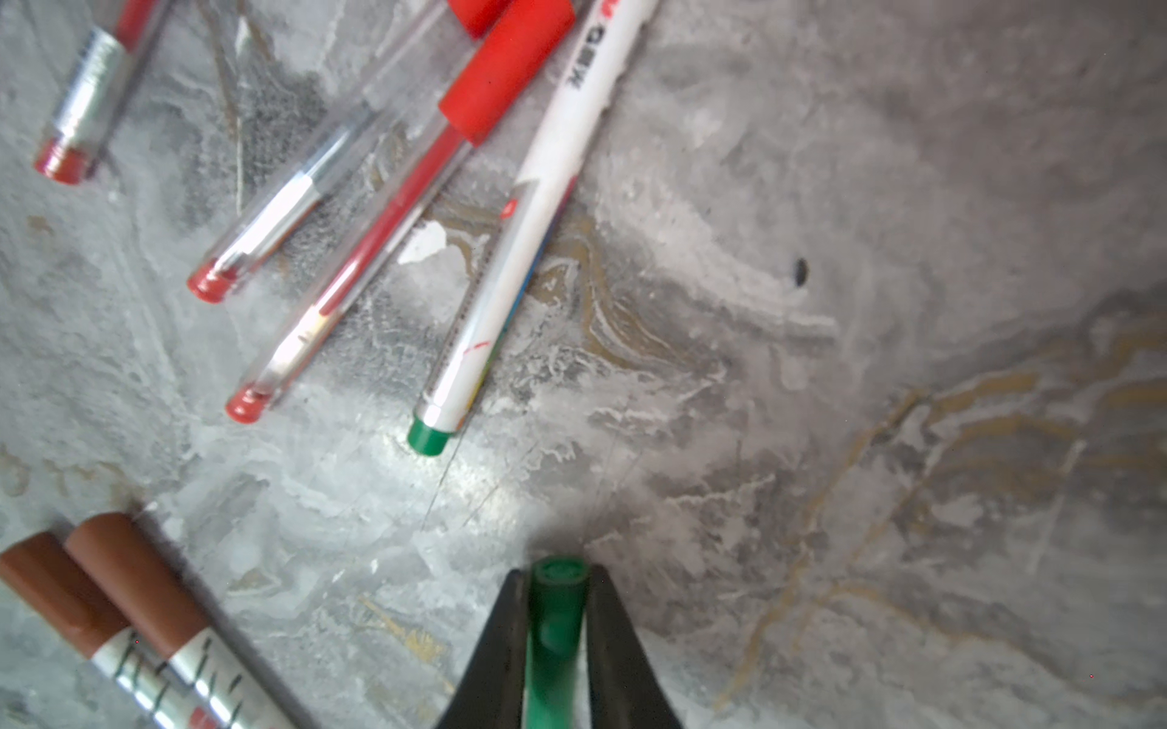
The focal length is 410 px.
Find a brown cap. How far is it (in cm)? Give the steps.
Position in the image: (107, 545)
Endpoints: (86, 520), (187, 641)
Apparent size = sqrt((187 - 86)^2 + (641 - 520)^2) = 158 px
Real size ≈ 4.1 cm
Depth = focal length * real size / apparent size = 410 * 4.1 / 158 = 10.6 cm
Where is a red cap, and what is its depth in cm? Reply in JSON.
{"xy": [532, 26], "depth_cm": 7.5}
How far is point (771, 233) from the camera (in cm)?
7.9
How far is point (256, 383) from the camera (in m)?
0.103
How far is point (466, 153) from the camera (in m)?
0.087
